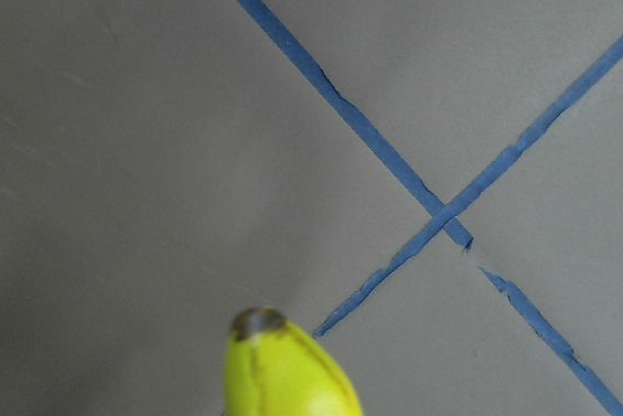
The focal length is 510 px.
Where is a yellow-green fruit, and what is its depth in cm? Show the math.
Position in the image: (293, 409)
Opposite edges: (225, 395), (355, 395)
Span in the image = 355 - 225 = 130 px
True span ≈ 4.5 cm
Depth = focal length * true span / span in the image = 510 * 4.5 / 130 = 17.7 cm
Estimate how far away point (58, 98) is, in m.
0.277
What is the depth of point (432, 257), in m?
0.309
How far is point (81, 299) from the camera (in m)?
0.297
